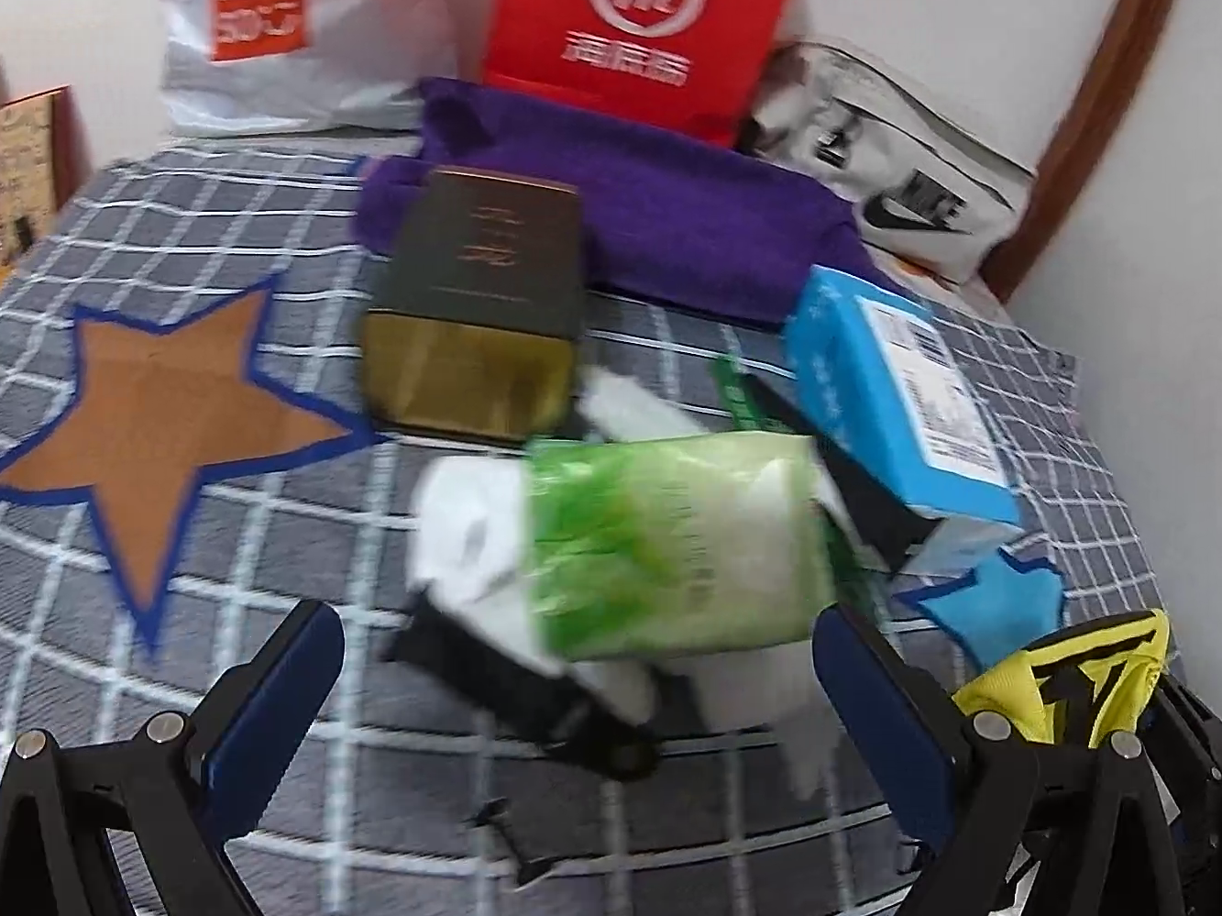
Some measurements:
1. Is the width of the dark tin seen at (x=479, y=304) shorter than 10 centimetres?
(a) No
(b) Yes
b
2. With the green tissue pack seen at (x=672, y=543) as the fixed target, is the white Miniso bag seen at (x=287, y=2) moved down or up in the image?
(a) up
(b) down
b
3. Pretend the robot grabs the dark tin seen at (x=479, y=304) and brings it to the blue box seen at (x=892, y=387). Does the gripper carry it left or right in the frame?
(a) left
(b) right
b
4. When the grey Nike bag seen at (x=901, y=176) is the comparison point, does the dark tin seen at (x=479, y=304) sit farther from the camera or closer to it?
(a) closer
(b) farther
a
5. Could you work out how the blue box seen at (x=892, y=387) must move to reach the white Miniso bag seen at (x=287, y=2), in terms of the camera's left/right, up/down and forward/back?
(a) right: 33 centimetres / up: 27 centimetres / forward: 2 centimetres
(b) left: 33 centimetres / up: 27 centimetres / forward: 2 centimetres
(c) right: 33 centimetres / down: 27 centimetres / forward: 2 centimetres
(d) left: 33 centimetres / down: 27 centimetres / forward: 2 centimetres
b
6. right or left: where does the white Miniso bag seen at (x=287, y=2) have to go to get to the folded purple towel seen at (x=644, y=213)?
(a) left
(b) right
b
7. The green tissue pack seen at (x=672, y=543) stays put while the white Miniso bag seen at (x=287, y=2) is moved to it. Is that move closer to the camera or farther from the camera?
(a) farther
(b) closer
b
